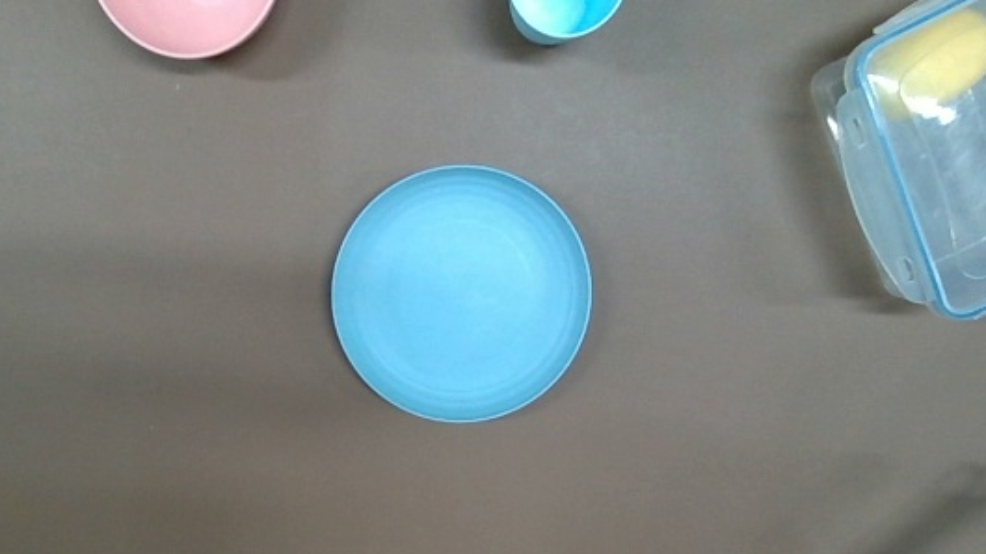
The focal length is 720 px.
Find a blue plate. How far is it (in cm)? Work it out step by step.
Pixel: (460, 268)
Endpoints: (332, 293), (590, 293)
Span in pixels = 590 - 332 = 258 px
True span ≈ 20.1 cm
Depth = focal length · true span / span in pixels = 720 · 20.1 / 258 = 56.1 cm
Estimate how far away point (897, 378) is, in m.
0.572
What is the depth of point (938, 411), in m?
0.576
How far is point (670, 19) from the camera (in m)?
0.521
